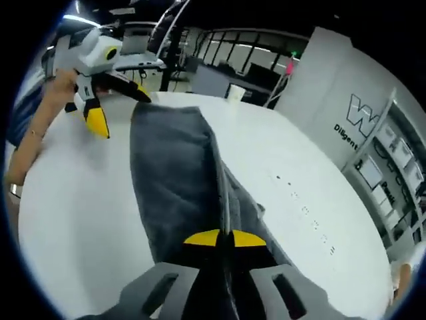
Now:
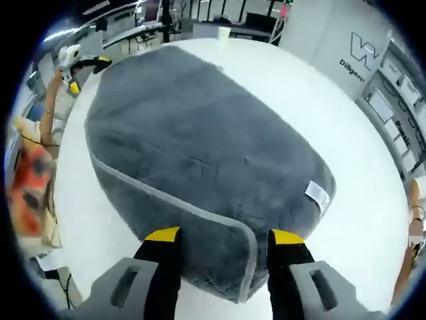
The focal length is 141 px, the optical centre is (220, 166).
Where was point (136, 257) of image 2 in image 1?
on the gripper
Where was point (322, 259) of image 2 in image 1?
out of view
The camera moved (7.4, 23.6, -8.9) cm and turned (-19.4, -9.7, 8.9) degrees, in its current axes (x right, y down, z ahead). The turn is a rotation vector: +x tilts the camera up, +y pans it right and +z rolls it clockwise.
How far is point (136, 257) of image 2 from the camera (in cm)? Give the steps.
In image 1: it moves with the camera, so can't triangulate
Estimated depth: about 6.2 cm
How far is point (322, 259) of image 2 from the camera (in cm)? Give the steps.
In image 1: out of view, so can't triangulate
Estimated depth: about 12.2 cm
